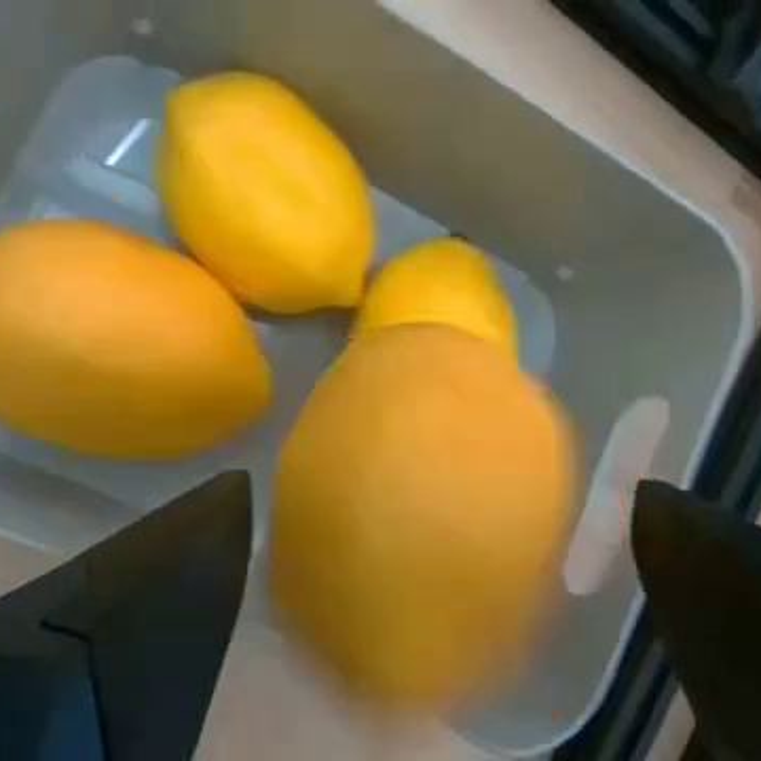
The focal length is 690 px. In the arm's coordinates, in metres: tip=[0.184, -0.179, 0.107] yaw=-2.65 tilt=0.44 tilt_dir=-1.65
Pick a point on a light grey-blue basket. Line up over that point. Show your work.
Light grey-blue basket: at (700, 233)
Where the gripper would land: (329, 442)
Error right in the image ≈ 0.084 m
Error up in the image ≈ 0.059 m
Image right, in the arm's axes = (cos(yaw), sin(yaw)) = (cos(-2.65), sin(-2.65)) = (-0.882, -0.472)
Image up, in the arm's axes = (-sin(yaw), cos(yaw)) = (0.472, -0.882)
Move = error right × image right + error up × image up = 0.084 × (-0.882, -0.472) + 0.059 × (0.472, -0.882) = (-0.046, -0.092) m
Target = tip + move = (0.184, -0.179) + (-0.046, -0.092) = (0.138, -0.271) m
Distance to move = √((-0.046)² + (-0.092)²) = 0.103 m
Lined up to begin with (within 0.02 m)? 0.103 ≥ 0.02, so no
